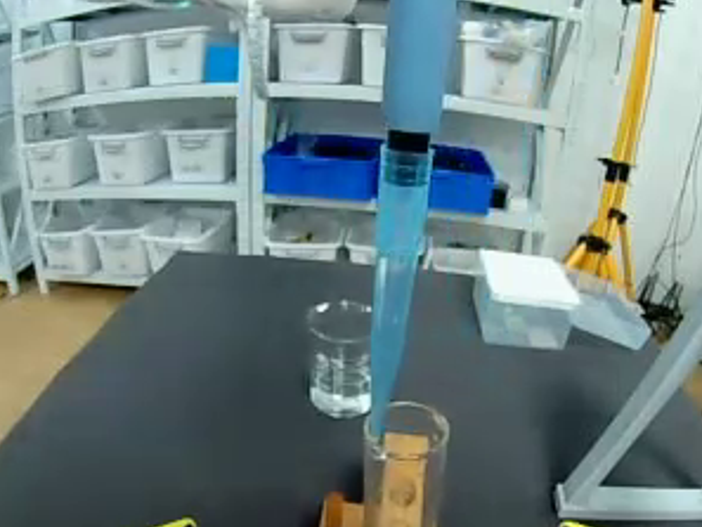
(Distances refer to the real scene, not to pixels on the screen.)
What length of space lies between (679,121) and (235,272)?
2.33 meters

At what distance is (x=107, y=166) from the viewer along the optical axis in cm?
195.2

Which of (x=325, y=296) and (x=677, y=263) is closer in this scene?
(x=325, y=296)

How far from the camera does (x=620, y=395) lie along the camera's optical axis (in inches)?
17.98

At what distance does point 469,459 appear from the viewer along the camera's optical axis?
0.37 m

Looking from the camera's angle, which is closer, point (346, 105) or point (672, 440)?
point (672, 440)

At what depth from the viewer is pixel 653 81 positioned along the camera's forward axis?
6.467 feet

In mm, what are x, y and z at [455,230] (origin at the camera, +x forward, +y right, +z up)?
(2279, 477, 160)

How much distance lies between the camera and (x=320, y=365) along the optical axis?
1.315 feet

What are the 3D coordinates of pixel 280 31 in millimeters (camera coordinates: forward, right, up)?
(1703, -267, 868)

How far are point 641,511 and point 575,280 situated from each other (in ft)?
1.27

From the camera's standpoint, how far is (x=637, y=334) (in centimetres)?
52.7

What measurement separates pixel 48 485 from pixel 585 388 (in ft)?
1.69

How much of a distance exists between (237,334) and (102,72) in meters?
1.81

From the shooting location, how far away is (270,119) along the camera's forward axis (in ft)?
6.39

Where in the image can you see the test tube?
(400, 514)

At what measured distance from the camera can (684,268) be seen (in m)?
2.27

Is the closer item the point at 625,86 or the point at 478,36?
the point at 478,36
